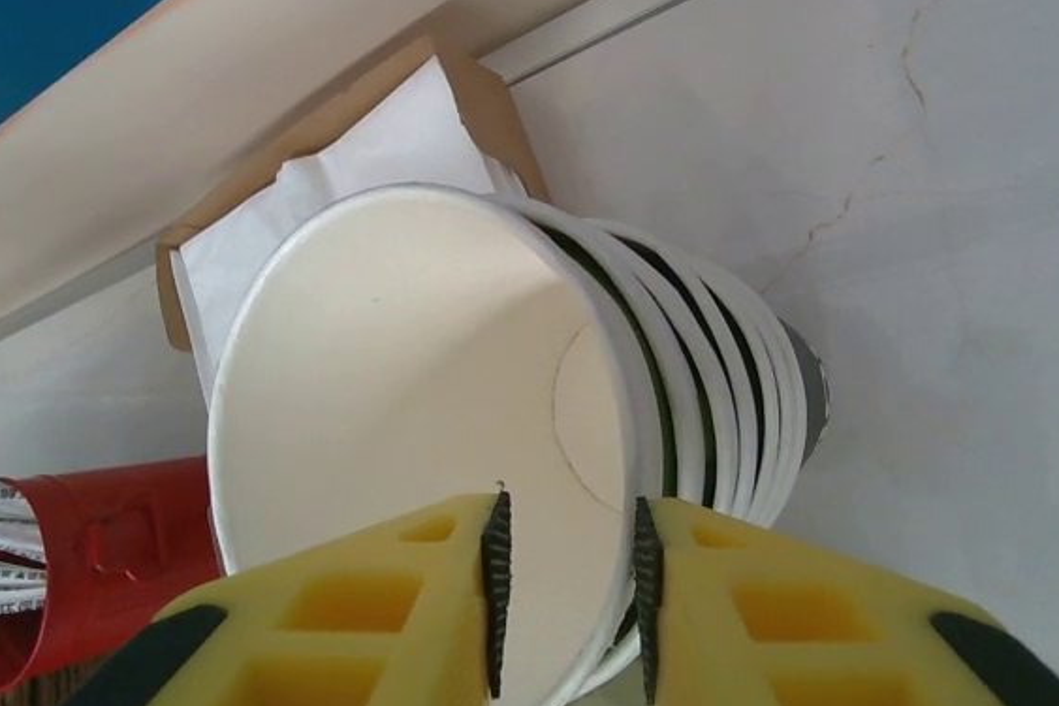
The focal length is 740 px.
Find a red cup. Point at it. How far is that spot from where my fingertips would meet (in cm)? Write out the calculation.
Where the fingertips would meet: pixel (573, 528), depth ≈ 9.4 cm
Red cup: pixel (128, 545), depth ≈ 35.3 cm
Ahead = object depth - fingertip depth = 35.3 - 9.4 = 25.9 cm
Right of the fingertips ≈ -21.0 cm
Down from the fingertips ≈ 10.2 cm
Total distance = sqrt(ahead^2 + right^2 + down^2) = sqrt(25.9^2 + (-21.0)^2 + 10.2^2) = 34.9 cm
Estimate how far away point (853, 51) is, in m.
0.292
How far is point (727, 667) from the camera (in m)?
0.055
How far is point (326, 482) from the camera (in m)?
0.156
